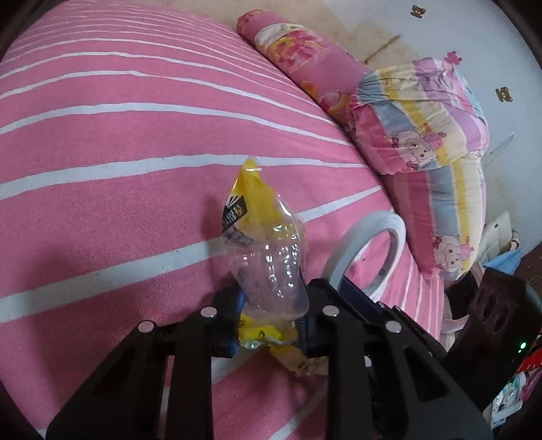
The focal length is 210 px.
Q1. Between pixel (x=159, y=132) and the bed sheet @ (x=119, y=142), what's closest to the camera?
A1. the bed sheet @ (x=119, y=142)

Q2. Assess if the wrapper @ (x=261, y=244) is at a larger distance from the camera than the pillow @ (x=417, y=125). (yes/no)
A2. no

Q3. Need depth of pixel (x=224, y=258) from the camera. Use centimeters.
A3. about 12.4 cm

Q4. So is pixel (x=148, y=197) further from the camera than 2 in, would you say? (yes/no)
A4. yes

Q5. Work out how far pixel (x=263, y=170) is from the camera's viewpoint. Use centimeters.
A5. about 19.2 cm

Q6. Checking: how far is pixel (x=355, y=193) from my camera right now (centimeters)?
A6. about 32.6 cm

